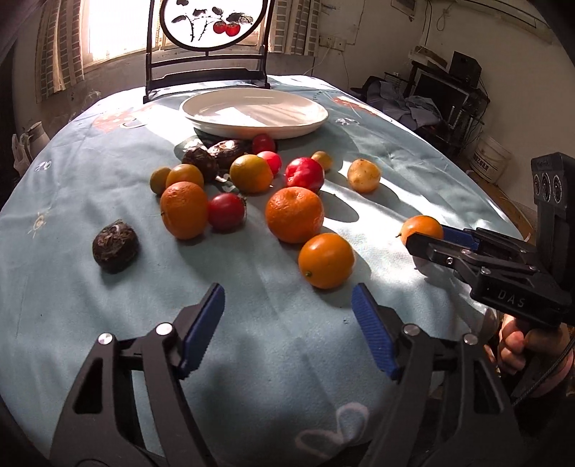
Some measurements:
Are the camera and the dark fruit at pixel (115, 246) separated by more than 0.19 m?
nope

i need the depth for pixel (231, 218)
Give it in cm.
around 17.0 cm

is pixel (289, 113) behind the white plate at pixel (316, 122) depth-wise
yep

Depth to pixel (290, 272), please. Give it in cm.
around 15.9 cm

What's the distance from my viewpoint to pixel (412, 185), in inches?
around 10.7 in

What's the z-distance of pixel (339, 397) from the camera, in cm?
around 8.8 cm

